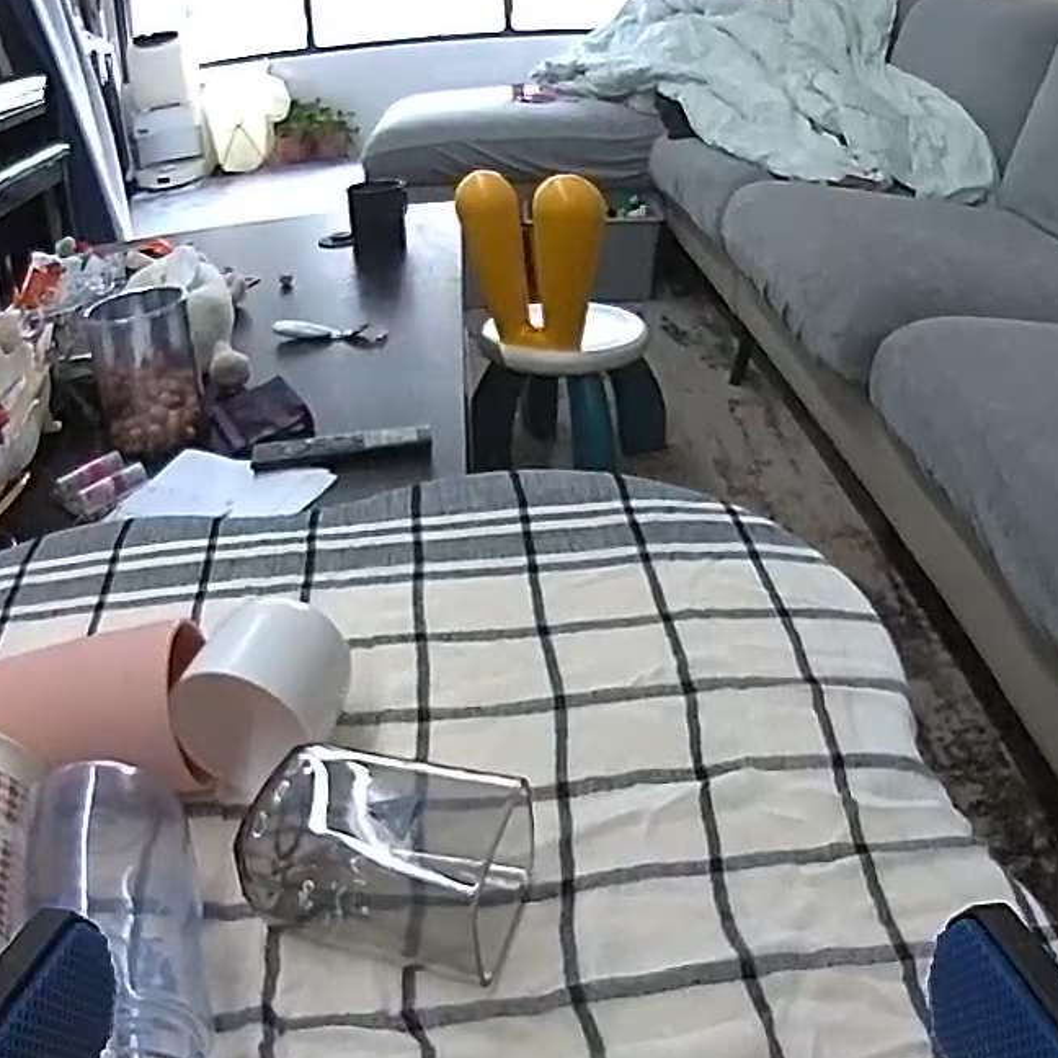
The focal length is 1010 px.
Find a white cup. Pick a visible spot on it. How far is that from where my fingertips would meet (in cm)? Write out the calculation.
Where the fingertips would meet: pixel (528, 907), depth ≈ 12.9 cm
White cup: pixel (265, 683), depth ≈ 38.8 cm
Ahead = object depth − fingertip depth = 38.8 − 12.9 = 25.9 cm
Right of the fingertips ≈ -10.2 cm
Down from the fingertips ≈ -1.6 cm
Straight-line distance = √(ahead² + right² + down²) = √(25.9² + (-10.2)² + (-1.6)²) = 27.9 cm
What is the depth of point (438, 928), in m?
0.329
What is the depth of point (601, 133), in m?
2.306
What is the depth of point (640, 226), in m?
2.305
